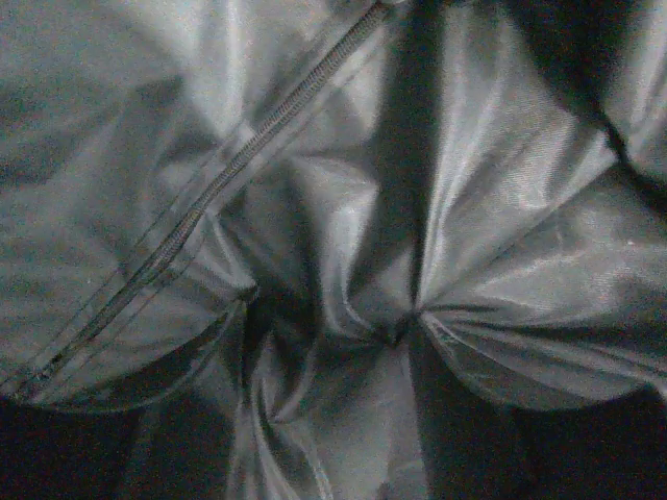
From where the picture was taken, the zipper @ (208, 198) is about 12.1 cm away.
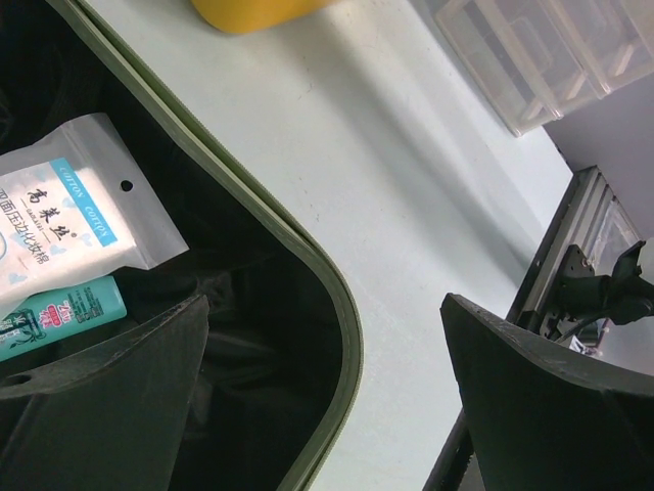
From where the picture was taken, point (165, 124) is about 25.2 cm away.
